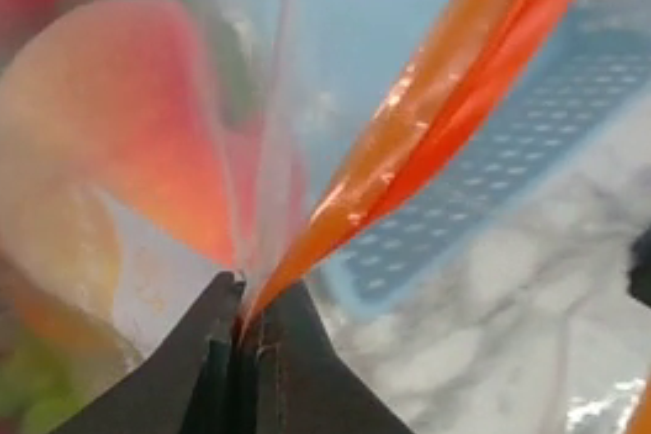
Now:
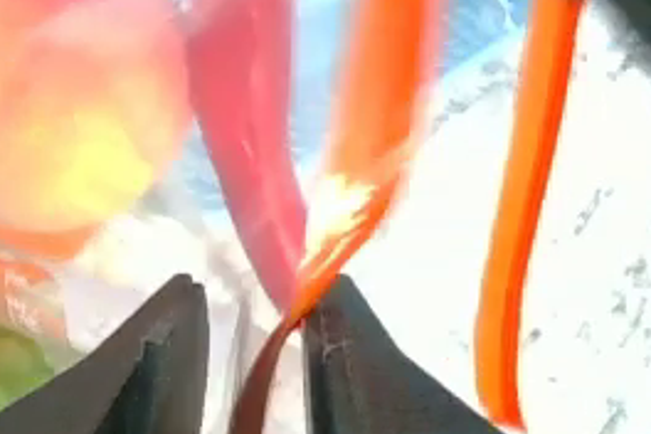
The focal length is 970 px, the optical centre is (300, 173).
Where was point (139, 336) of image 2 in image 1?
on the gripper
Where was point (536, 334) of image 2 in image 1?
out of view
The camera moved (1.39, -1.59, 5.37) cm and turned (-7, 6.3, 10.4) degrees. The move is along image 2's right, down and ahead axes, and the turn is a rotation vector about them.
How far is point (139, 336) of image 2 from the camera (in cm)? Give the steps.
Match in image 1: it moves with the camera, so can't triangulate
Depth by eye: about 11.2 cm
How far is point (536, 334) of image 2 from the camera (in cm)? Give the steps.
Match in image 1: out of view, so can't triangulate
Depth by eye: about 63.4 cm
